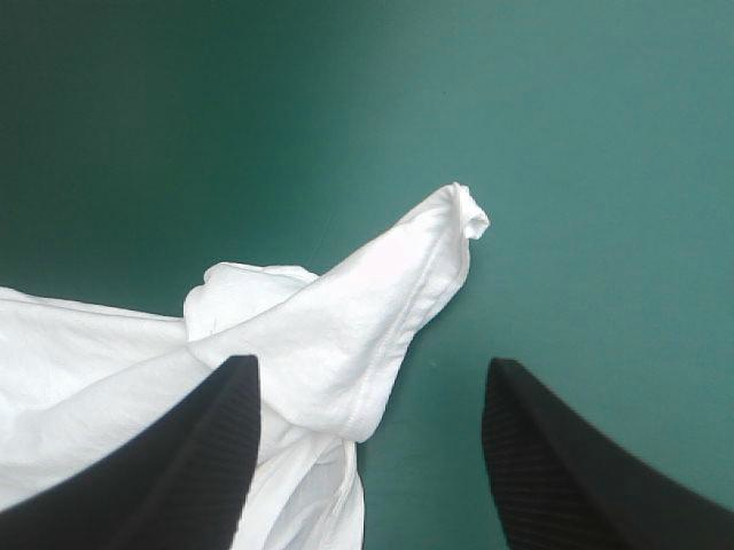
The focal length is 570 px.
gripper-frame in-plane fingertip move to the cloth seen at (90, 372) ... left by 191 millimetres / down by 146 millimetres
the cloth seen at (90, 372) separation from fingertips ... 335 millimetres
